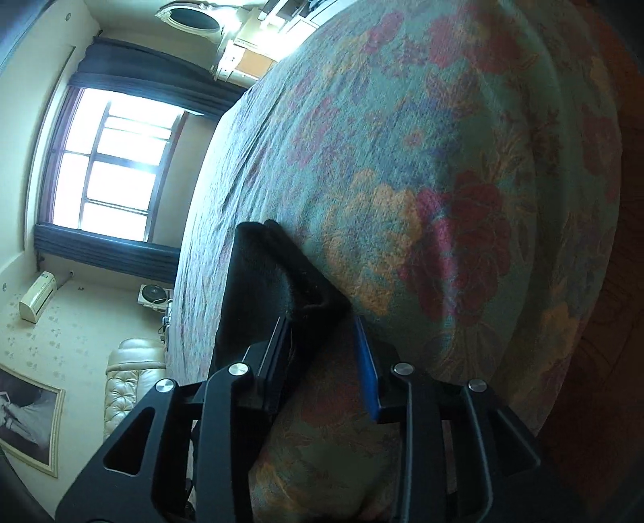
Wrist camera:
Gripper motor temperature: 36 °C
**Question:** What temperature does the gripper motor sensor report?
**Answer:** The gripper motor sensor reports 36 °C.

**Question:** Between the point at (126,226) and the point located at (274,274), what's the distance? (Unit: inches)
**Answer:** 136.6 in

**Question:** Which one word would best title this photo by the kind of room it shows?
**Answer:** Bedroom

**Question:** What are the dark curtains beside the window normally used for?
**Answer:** They are used to block light and give privacy.

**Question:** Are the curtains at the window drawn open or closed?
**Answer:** Drawn open

